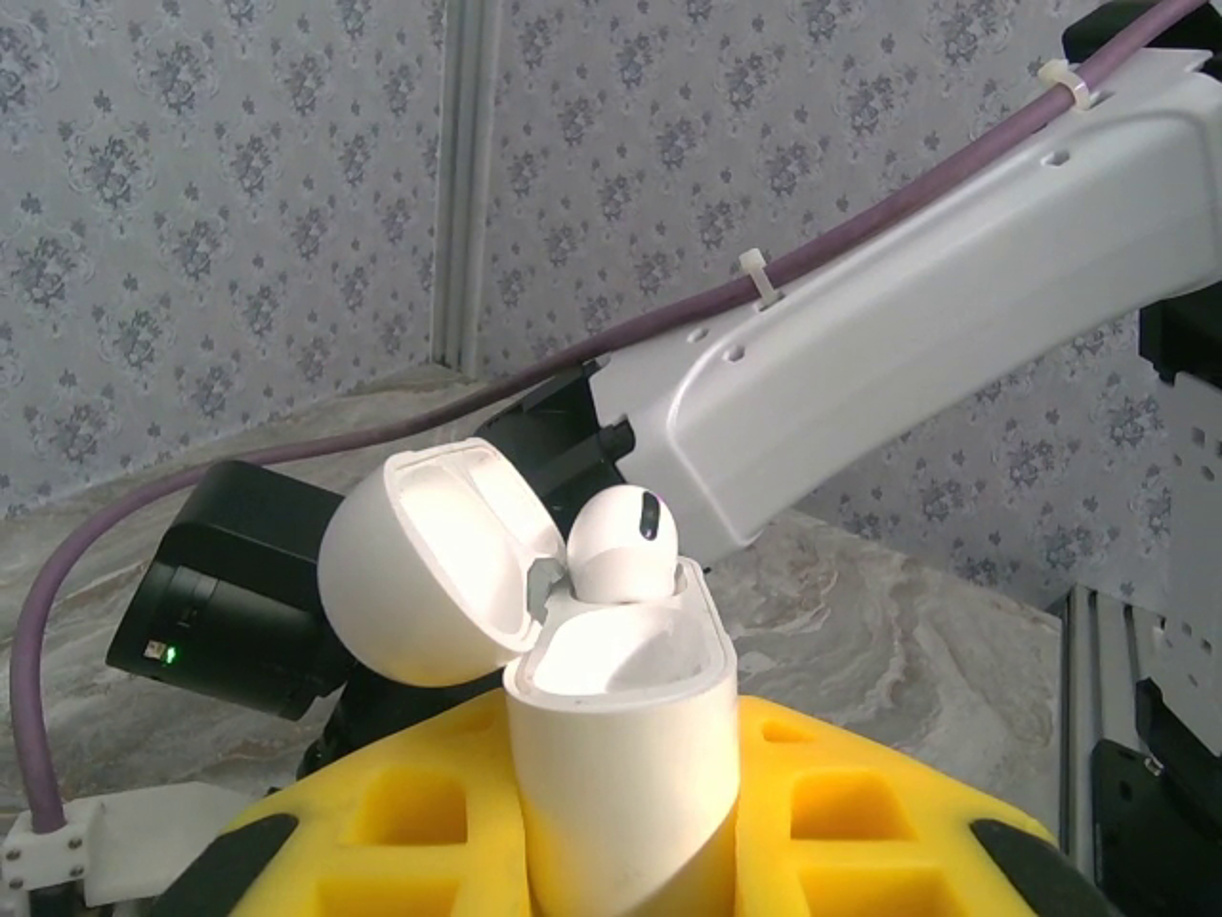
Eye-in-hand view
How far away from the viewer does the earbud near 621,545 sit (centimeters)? Approximately 9.1 cm.
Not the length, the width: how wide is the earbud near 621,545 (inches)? Best guess: 0.6 in.
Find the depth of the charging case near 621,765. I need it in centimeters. The camera is 6.0 cm from the charging case near 621,765.
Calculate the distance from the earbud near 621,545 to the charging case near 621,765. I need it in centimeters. About 3.4 cm apart.
